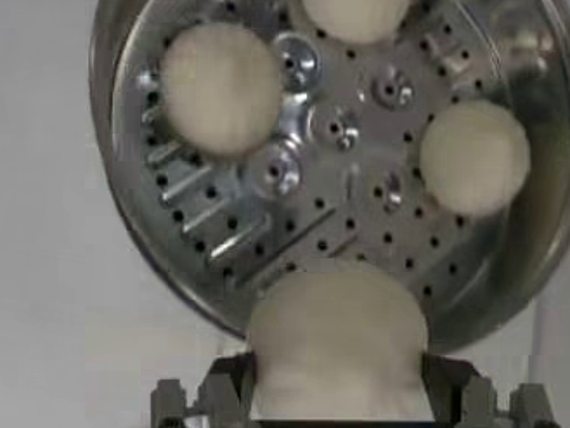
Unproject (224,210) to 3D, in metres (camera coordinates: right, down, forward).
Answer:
(-0.037, -0.002, 0.359)

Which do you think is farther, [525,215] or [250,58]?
[525,215]

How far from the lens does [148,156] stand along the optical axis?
35.1 cm

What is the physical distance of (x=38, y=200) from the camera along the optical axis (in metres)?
0.47

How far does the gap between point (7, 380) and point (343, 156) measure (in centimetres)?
30.8

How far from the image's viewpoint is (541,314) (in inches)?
21.77

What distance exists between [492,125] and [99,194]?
0.32 m

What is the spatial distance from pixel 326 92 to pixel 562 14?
0.15 m

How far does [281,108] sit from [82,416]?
0.29 metres

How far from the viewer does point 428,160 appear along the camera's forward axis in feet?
1.26

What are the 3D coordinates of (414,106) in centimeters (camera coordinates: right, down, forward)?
(9.2, -7.6, 40.5)

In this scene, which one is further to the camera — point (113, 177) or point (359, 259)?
point (359, 259)

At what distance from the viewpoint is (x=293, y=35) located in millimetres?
389

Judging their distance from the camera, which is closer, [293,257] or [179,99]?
[179,99]

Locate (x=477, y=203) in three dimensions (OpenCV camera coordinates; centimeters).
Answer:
(12.8, -0.7, 37.6)

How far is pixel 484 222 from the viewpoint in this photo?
406mm

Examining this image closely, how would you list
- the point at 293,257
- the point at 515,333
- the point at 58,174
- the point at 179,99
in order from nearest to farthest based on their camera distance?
the point at 179,99, the point at 293,257, the point at 58,174, the point at 515,333

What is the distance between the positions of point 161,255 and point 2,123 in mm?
274

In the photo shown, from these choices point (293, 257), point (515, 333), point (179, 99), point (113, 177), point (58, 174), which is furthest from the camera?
point (515, 333)

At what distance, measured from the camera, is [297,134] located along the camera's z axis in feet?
1.24

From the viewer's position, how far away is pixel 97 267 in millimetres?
475

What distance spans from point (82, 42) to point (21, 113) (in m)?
0.08

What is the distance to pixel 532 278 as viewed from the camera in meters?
0.32
